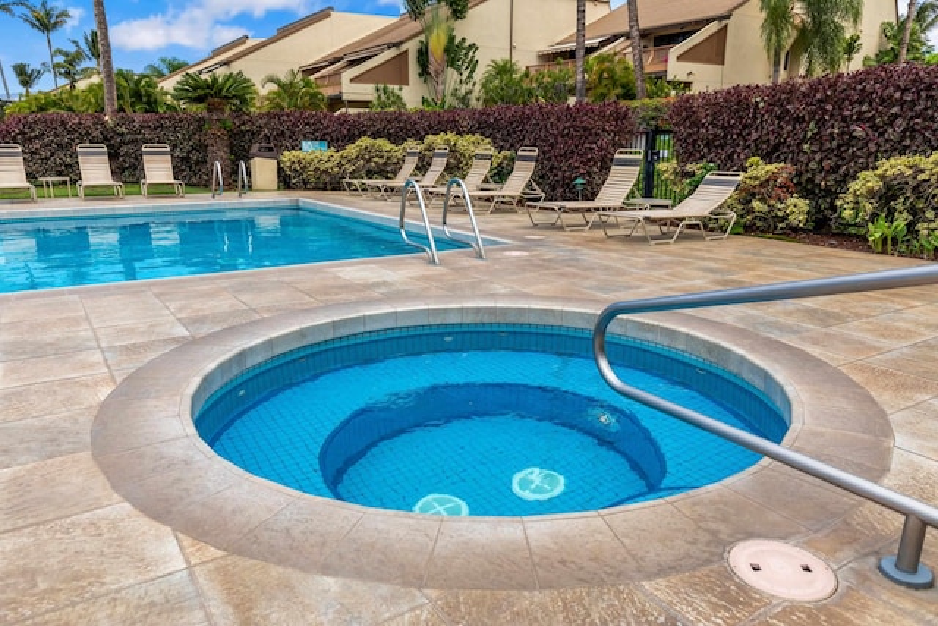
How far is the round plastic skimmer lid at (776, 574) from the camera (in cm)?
224.8
